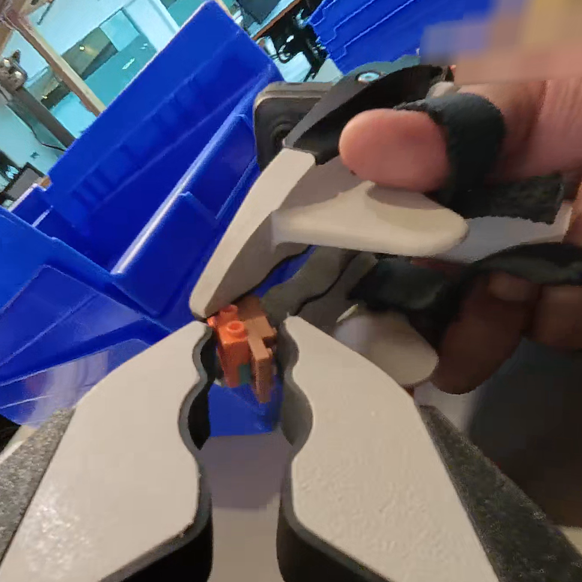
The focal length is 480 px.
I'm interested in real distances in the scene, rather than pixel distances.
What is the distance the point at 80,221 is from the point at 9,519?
0.466m

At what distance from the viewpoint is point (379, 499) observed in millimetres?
73

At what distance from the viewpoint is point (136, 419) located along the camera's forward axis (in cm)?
8.6

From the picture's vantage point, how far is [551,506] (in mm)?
160

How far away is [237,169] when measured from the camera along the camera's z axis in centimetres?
27.8

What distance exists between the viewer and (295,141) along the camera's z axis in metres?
0.150

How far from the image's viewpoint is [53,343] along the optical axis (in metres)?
0.255

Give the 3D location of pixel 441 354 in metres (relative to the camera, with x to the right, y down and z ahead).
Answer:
(0.052, 0.024, 0.174)

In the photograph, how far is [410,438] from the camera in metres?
0.086

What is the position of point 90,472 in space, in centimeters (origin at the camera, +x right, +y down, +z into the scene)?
(-3.4, 3.0, 7.4)

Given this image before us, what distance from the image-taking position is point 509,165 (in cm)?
15.7

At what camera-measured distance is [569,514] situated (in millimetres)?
155

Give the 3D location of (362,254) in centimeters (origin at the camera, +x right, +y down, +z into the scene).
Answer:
(2.5, -1.2, 18.7)
